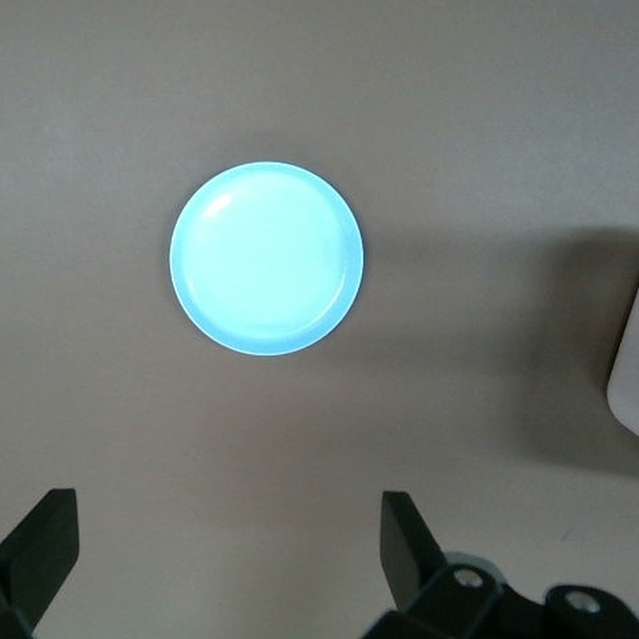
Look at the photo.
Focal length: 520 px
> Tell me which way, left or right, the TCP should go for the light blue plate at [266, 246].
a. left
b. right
b.
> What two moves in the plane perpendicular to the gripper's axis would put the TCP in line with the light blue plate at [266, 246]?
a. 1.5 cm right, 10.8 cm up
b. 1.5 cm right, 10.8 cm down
a.
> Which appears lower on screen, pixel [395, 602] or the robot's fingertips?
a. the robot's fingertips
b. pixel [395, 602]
b.
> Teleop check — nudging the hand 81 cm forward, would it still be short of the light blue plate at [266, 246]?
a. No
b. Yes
a.
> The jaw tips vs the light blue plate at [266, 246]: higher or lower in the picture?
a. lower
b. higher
a.
